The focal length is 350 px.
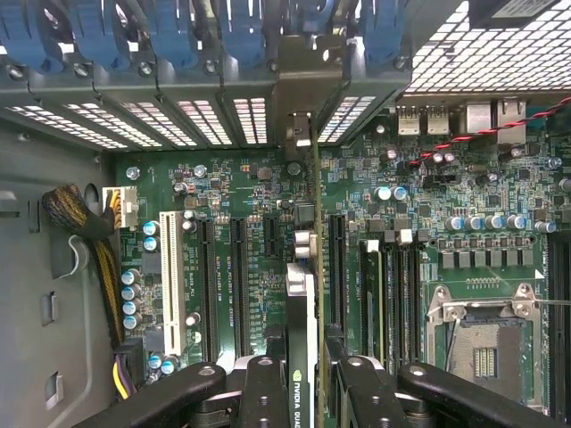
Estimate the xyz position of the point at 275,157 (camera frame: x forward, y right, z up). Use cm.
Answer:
(22.2, -0.6, 3.9)

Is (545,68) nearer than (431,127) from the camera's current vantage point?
Yes

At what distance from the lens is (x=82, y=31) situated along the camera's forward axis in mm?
95

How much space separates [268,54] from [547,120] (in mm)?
210

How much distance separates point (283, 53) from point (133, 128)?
89 mm

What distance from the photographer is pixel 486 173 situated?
0.744 ft

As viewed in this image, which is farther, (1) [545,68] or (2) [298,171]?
(2) [298,171]

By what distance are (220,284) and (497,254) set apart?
178 millimetres

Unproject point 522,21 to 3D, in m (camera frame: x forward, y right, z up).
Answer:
(0.095, 0.065, 0.054)

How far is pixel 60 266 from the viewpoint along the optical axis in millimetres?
168

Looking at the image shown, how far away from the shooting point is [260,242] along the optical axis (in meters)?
0.222

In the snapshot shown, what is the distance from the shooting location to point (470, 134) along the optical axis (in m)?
0.200

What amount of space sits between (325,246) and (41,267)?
0.492 ft

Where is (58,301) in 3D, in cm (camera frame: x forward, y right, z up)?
(16.7, -10.9, -4.0)

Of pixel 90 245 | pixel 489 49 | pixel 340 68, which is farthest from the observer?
pixel 90 245

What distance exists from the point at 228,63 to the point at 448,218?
17.6cm

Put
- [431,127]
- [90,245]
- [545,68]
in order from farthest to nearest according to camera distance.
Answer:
[431,127]
[90,245]
[545,68]

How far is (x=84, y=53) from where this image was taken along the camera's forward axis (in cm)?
10.1

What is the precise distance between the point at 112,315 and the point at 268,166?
0.131 metres

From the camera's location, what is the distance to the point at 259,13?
0.098 meters

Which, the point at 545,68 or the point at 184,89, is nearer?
the point at 184,89

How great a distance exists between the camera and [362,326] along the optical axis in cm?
22.4

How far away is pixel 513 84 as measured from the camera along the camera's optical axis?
0.179m
